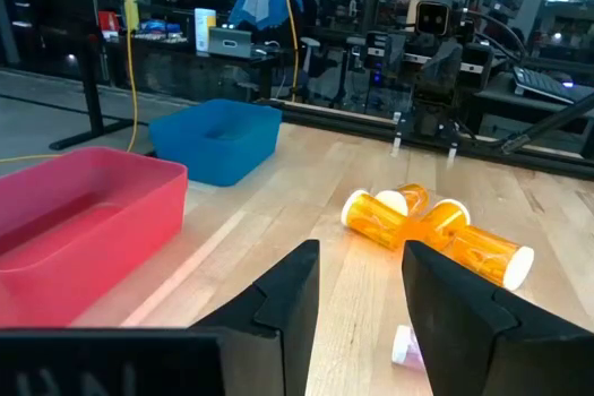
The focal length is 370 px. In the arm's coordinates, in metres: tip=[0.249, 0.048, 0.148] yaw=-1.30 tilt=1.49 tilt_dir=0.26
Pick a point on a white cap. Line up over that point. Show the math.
White cap: at (388, 197)
Going straight down, the gripper lands: below the picture
Error right in the picture ≈ 0.072 m
Error up in the picture ≈ 0.289 m
Picture right, in the arm's axes = (cos(yaw), sin(yaw)) = (cos(-1.30), sin(-1.30)) = (0.267, -0.964)
Picture up, in the arm's axes = (-sin(yaw), cos(yaw)) = (0.964, 0.267)
Move = error right · picture right + error up · picture up = 0.072 · (0.267, -0.964) + 0.289 · (0.964, 0.267) = (0.298, 0.008) m
New position = tip + move = (0.249, 0.048) + (0.298, 0.008) = (0.547, 0.056) m
Distance to move = √(0.298² + 0.008²) = 0.298 m
Already lined up (within 0.02 m)? 0.298 ≥ 0.02, so no
